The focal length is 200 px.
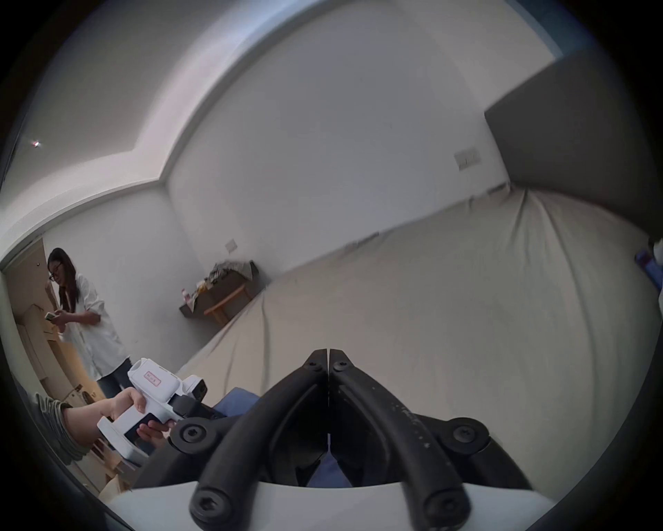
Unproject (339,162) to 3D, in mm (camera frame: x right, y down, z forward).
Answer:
(55, -719, 1243)

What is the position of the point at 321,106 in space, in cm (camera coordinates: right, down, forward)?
(-7.3, -112.6, 109.1)

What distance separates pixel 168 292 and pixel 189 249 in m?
0.644

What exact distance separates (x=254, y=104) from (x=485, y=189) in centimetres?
188.7

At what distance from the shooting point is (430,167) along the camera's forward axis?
3.489 feet

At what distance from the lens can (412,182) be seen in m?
1.145

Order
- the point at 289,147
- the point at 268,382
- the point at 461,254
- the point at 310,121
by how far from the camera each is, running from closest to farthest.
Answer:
the point at 268,382 → the point at 461,254 → the point at 310,121 → the point at 289,147

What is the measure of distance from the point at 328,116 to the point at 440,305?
4.460ft

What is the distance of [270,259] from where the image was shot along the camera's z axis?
179.6 centimetres

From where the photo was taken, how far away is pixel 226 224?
5.939ft

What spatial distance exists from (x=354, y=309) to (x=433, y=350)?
0.318 m

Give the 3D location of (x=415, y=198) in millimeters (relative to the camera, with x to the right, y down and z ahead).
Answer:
(558, -451, 1182)

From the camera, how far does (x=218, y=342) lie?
0.908 meters

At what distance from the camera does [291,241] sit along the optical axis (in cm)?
163.8

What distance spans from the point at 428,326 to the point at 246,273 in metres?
1.695

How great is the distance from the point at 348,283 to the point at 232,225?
4.949 ft

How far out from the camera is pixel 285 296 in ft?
3.588

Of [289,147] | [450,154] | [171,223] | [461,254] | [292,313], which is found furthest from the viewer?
[171,223]

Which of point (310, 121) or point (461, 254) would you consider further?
point (310, 121)

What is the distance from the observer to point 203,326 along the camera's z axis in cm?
201.9

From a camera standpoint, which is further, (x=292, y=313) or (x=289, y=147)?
(x=289, y=147)

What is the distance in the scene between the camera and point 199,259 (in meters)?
2.226
